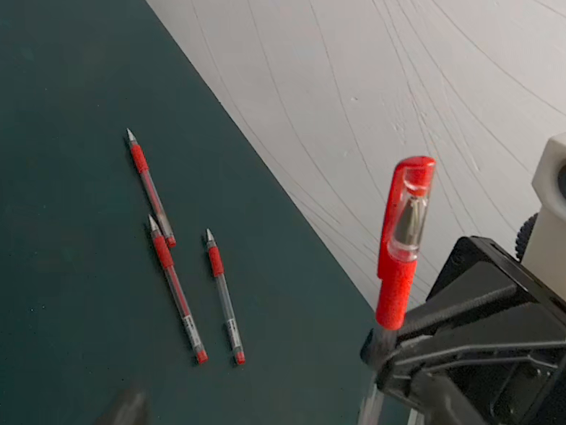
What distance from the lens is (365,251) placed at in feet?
2.40

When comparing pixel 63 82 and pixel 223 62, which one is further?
pixel 223 62

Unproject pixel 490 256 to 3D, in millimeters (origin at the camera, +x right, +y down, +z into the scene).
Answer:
(100, 19, 240)

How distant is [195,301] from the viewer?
0.45 metres

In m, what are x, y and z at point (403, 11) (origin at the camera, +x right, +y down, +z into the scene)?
(0.166, -0.262, 0.639)

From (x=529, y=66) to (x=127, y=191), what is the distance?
1.641ft

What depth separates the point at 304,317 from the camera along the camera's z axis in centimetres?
56.3

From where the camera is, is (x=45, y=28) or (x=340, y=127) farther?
(x=340, y=127)

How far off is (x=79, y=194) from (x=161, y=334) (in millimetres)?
131

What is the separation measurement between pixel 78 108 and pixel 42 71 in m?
0.05

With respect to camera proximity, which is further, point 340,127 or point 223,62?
point 223,62

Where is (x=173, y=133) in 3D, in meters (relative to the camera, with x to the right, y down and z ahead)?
(-0.133, -0.092, 0.580)

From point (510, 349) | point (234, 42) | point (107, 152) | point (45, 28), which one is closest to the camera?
point (510, 349)

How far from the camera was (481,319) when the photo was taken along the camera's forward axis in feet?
0.73

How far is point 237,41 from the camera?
753 millimetres

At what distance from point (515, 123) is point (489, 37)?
10.9 centimetres

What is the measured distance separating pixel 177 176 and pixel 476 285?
1.235 feet

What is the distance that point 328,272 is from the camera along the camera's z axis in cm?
66.4

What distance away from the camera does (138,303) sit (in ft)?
1.33

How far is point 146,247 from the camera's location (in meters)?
0.45

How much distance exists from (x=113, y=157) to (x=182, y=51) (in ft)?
0.99

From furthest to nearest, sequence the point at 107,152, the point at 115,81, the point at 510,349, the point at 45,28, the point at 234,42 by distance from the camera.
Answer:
the point at 234,42 > the point at 115,81 > the point at 45,28 > the point at 107,152 > the point at 510,349

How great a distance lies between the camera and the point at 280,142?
756 mm
